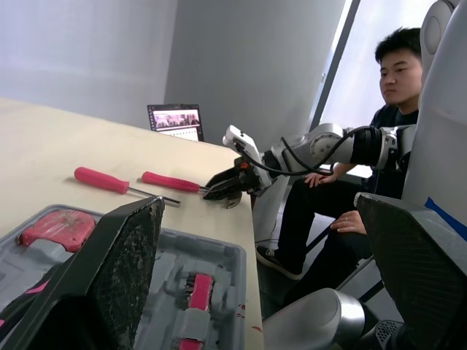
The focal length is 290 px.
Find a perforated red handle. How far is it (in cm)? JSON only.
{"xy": [149, 178], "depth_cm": 50.4}
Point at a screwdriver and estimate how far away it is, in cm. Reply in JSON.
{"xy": [93, 178], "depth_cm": 44.0}
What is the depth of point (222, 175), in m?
0.493
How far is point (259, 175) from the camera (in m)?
0.455
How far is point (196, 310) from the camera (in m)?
0.239
